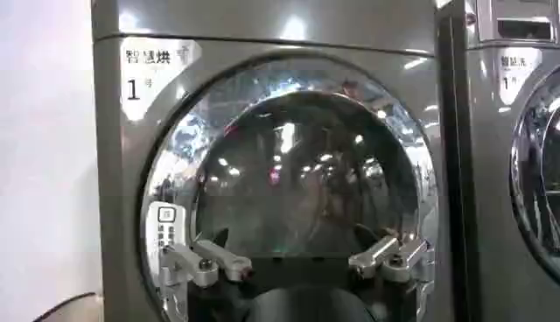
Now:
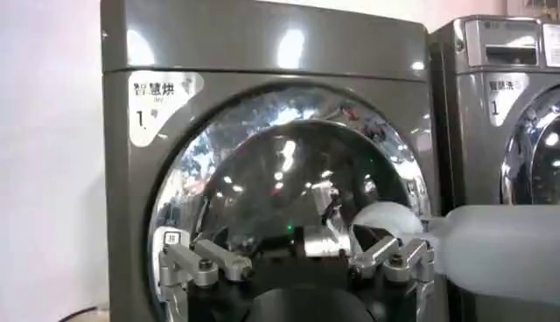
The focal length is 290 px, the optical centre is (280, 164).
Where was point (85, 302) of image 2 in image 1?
[81, 288]
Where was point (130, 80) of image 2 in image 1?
[123, 47]
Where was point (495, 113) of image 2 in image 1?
[506, 91]
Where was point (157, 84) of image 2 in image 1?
[152, 52]
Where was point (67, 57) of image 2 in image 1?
[60, 37]
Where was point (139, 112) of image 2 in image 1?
[132, 81]
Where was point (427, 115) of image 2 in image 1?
[435, 94]
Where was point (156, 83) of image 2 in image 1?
[150, 51]
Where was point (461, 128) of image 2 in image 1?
[470, 106]
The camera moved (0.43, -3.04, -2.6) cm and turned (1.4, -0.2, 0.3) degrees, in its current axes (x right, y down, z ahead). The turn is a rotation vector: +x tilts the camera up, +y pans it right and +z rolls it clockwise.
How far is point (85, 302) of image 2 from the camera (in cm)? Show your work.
Match in image 1: (81, 288)
Lens distortion: small
With the camera's turn undone = (81, 288) rotated by (-1.4, 0.2, -0.3) degrees = (81, 297)
Shift in y = 297 - 302 = -5 px, too small to triangulate
Depth by eye ≈ 113.1 cm
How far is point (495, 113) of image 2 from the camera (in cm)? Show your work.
Match in image 1: (506, 91)
Lens distortion: small
With the camera's turn undone = (506, 91) rotated by (-1.4, 0.2, -0.3) degrees = (506, 97)
Shift in y = 97 - 113 = -16 px
Pixels from centre = 97 - 164 = -67 px
Depth = (focal length × move down - pixels from centre × move ahead) / shift = (290 × (-3.04) - (-67) × (-2.6)) / (-16) = (-881.6 - 174.2) / (-16) = -1055.8 / (-16) = 66.0 cm
